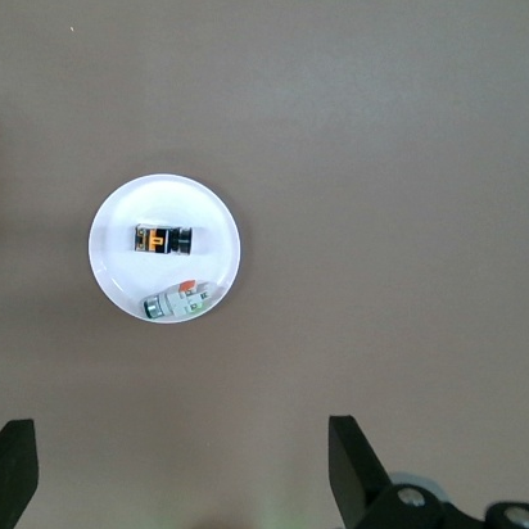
Which side of the fingers is the switch at (163,239) on, and how far over?
1) left by 45 mm
2) right by 45 mm
1
What advance is still needed to bring the fingertips level with the switch at (163,239)?
1) 728 mm
2) 429 mm
2
What's the gripper-frame vertical offset between the gripper's line and the switch at (163,239)?
Up by 18 mm.
